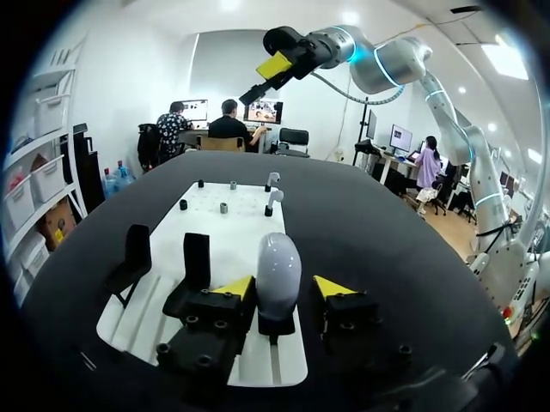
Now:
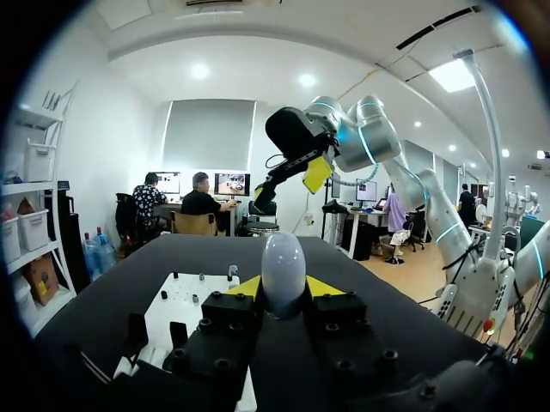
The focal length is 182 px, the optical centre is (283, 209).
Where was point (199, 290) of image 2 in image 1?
[229, 199]
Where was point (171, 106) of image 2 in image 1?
[197, 38]
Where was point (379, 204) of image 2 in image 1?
[411, 156]
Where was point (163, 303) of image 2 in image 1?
[181, 214]
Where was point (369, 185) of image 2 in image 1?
[404, 134]
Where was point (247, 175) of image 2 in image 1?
[280, 103]
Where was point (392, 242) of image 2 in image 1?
[418, 197]
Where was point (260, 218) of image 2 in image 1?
[290, 146]
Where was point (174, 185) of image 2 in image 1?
[201, 112]
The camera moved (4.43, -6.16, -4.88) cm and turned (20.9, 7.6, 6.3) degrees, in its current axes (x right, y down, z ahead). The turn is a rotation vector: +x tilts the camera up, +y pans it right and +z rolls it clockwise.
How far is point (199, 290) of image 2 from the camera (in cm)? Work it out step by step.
Same point in image 1: (229, 199)
Lens distortion: too large to triangulate
Estimated depth ~ 29.0 cm
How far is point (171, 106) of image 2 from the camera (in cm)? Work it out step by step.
Same point in image 1: (197, 38)
Lens distortion: too large to triangulate
Estimated depth ~ 241.5 cm
